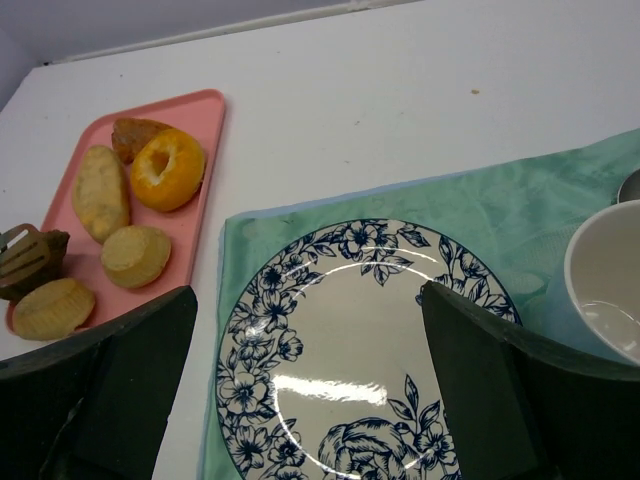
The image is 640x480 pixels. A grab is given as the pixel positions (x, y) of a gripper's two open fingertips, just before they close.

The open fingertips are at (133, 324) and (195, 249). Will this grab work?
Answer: No

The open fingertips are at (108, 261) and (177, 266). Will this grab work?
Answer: Yes

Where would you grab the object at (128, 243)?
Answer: [[113, 298], [173, 225]]

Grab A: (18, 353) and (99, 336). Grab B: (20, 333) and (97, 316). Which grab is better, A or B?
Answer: B

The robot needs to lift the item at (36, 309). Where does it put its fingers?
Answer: [[34, 356], [89, 273]]

